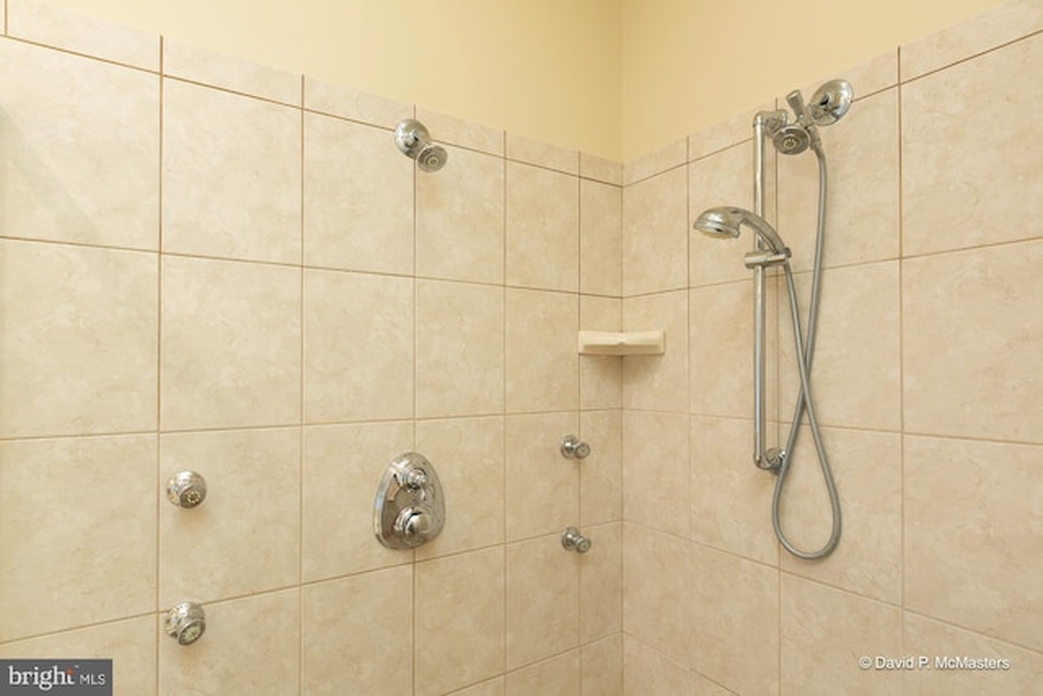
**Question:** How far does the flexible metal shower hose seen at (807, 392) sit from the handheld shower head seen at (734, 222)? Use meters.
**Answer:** 0.358m.

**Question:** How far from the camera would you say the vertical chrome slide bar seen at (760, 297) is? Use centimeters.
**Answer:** 129.6cm.

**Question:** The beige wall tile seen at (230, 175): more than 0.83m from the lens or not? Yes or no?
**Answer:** Yes.

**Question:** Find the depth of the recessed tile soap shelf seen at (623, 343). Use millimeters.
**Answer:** 1575mm.

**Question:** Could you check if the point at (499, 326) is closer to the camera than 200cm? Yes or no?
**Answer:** Yes.

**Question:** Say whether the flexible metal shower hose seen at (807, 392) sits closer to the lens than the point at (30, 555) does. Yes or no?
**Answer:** No.

